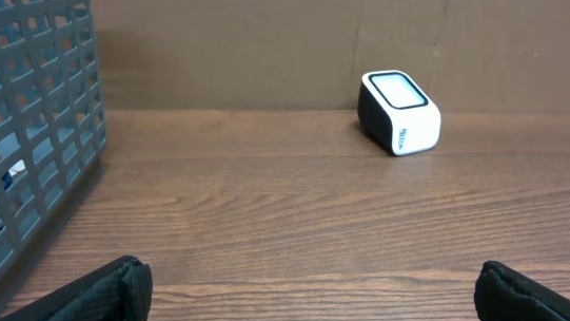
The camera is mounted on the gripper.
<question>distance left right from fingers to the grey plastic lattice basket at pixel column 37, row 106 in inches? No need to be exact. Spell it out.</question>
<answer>left: eight inches</answer>
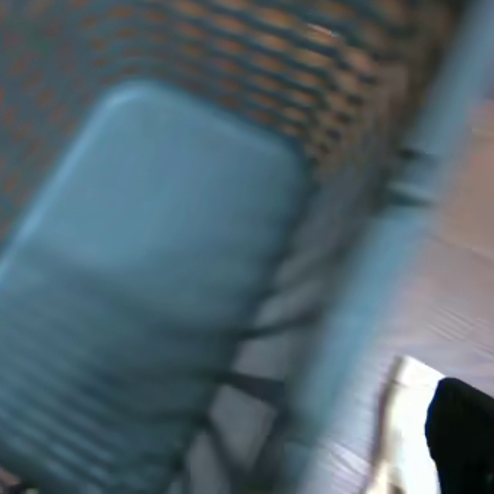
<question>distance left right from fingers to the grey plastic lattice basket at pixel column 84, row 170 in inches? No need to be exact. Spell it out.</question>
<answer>left: four inches</answer>
